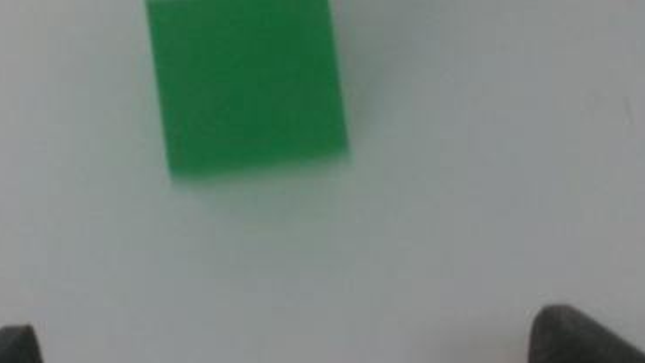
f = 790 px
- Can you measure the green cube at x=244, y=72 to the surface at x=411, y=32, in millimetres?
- Straight line: 88 millimetres.
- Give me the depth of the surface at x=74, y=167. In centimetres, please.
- The camera is 25.8 centimetres from the surface at x=74, y=167.
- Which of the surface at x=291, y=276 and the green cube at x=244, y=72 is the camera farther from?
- the surface at x=291, y=276
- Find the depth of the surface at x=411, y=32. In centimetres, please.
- It's roughly 26.9 centimetres from the lens.
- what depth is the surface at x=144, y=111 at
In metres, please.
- Depth: 0.261 metres.
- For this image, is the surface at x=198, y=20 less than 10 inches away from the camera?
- Yes.
